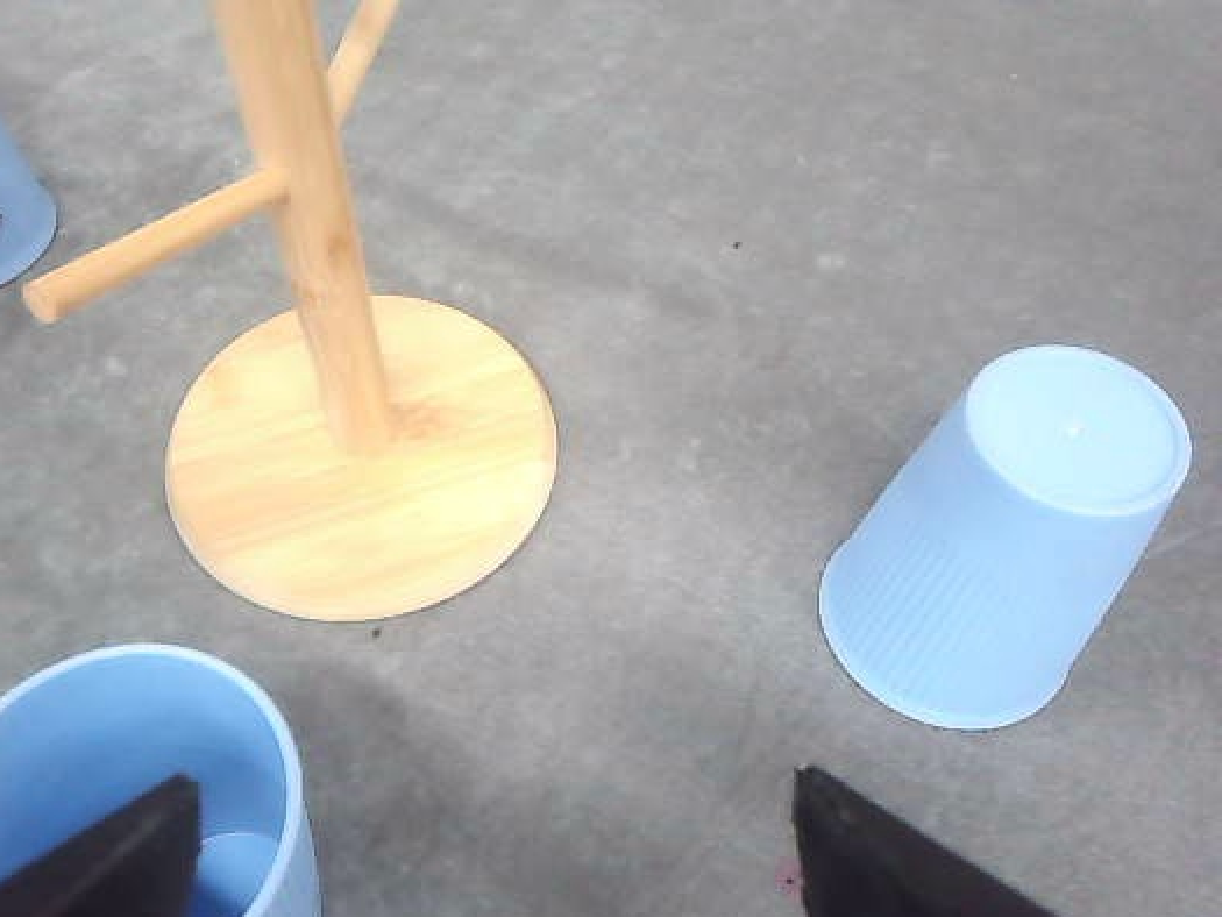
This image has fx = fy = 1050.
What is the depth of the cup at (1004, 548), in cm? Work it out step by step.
Real size ≈ 12.5 cm
Endpoints: (884, 701), (1142, 374)
Apparent size = √((1142 − 884)² + (701 − 374)²) = 417 px
Distance from the camera = focal length × real size / apparent size = 1050 × 12.5 / 417 = 31.5 cm
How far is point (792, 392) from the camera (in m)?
0.422
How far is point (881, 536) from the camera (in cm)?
32.9
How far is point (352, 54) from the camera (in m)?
0.299
